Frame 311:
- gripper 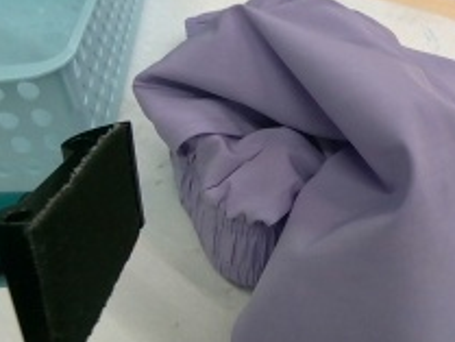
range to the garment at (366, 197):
16.1 cm
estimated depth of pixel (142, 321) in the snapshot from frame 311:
20.9 cm
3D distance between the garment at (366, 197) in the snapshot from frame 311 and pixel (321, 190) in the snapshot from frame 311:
2.0 cm
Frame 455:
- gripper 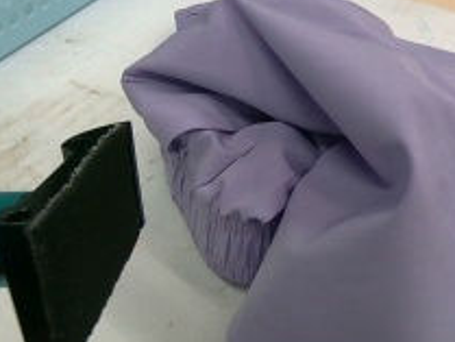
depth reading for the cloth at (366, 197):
15.4 cm
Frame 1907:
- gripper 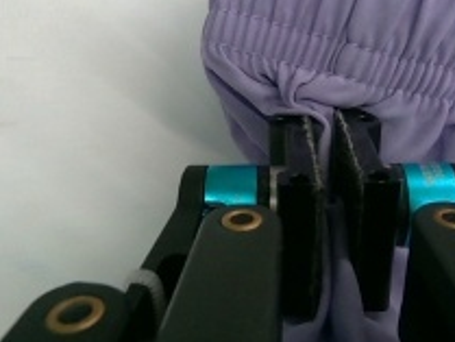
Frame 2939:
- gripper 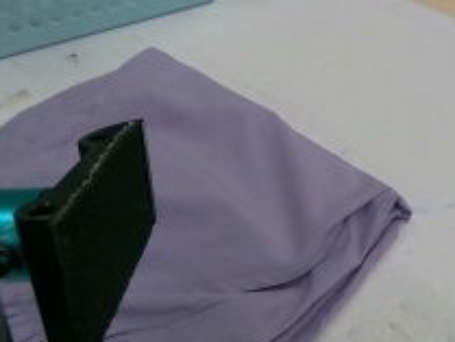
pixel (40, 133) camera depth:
30.3 cm
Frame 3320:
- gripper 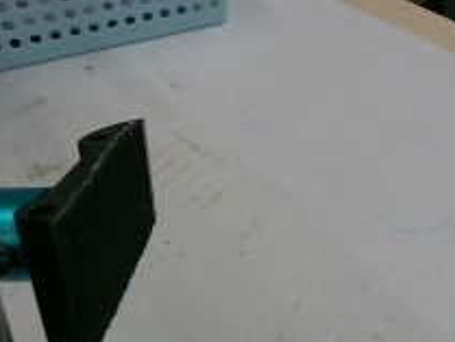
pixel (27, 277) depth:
8.7 cm
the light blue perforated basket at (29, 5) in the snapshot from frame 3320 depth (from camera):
37.6 cm
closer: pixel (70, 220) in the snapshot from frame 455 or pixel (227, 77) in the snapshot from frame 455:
pixel (70, 220) in the snapshot from frame 455
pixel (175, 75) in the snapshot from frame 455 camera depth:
19.7 cm
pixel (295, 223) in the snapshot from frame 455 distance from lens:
16.2 cm
